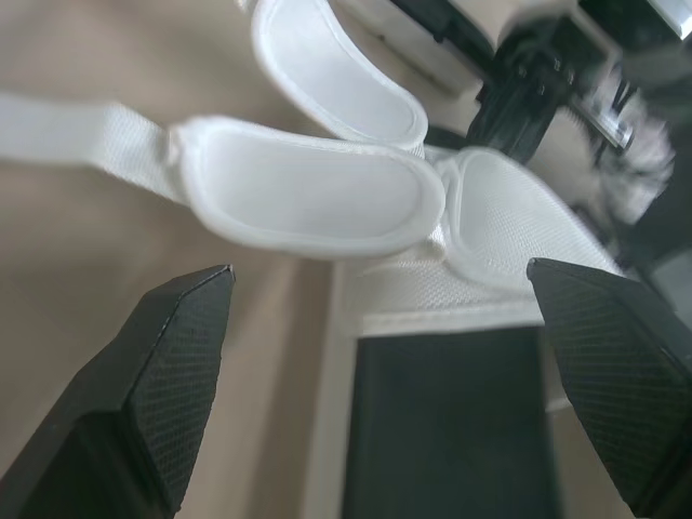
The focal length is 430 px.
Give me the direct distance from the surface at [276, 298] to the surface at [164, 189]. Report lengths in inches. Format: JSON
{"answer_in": 2.3}

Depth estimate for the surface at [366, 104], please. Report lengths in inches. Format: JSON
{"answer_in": 6.5}

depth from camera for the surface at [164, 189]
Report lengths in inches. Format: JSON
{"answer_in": 4.4}

